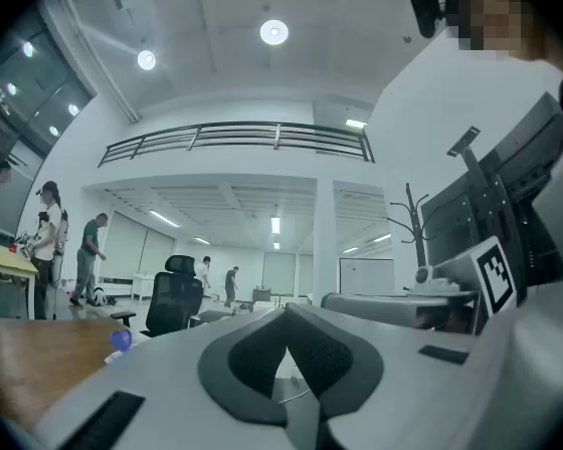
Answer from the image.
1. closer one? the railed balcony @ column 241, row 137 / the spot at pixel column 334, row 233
The spot at pixel column 334, row 233.
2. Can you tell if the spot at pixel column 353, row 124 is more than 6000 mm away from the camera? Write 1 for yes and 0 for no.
0
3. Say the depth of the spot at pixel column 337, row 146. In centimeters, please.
About 235.3 cm.
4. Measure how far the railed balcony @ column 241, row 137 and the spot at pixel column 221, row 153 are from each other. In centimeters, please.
About 55.0 cm.
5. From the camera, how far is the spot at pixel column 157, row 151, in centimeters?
About 226.6 cm.
